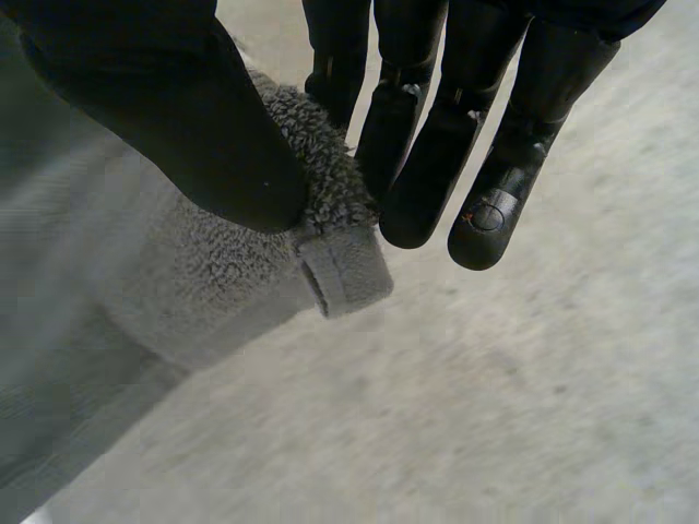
depth reading for the spot at (250, 508):
51.3 centimeters
distance from camera to the spot at (239, 30):
73.7 centimeters
the spot at (478, 330) camera distance:
56.8 centimeters
